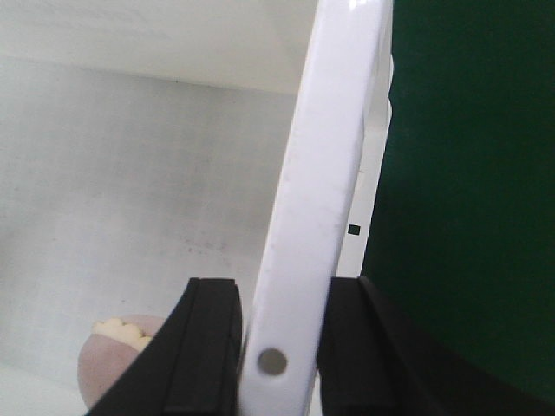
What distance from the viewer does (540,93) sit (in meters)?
0.307

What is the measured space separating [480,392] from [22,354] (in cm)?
39.0

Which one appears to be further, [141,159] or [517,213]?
[141,159]

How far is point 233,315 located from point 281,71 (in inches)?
8.91

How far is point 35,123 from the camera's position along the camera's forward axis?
0.383 m

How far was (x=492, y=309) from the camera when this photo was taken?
29.0 cm

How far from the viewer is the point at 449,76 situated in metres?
0.325

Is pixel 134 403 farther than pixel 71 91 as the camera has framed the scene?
No

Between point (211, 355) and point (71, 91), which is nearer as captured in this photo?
point (211, 355)

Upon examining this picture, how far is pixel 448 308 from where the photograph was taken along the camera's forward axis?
0.309 m

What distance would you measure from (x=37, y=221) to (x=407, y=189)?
12.09 inches

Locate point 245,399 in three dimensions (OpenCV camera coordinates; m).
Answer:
(-0.006, 0.041, 0.085)

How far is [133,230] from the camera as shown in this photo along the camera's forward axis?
1.122 feet

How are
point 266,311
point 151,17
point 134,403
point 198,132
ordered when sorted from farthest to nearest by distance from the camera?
1. point 198,132
2. point 151,17
3. point 266,311
4. point 134,403

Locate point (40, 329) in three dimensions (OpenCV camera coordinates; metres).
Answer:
(-0.193, 0.111, 0.352)

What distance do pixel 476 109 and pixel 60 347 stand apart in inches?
14.46

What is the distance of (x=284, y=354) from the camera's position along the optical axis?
88 millimetres

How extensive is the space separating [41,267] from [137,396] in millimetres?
338

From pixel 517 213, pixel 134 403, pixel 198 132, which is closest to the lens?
pixel 134 403

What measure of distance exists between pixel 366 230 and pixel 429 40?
196 mm

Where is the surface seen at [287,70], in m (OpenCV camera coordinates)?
(0.007, -0.084, 0.291)

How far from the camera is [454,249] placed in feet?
0.987

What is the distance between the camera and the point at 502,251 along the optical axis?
291mm
